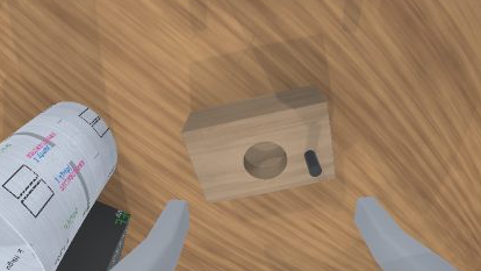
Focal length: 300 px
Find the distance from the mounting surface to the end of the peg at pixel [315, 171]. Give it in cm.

1.7

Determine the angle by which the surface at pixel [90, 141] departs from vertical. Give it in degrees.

0

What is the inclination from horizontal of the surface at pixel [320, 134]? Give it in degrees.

0

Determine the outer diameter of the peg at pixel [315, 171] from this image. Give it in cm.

0.7

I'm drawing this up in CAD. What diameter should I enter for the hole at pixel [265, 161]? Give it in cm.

2.5

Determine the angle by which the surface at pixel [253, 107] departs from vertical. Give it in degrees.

0

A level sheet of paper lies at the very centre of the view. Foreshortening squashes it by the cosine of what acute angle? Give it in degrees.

26

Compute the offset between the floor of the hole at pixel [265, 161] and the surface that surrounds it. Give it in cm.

1.2

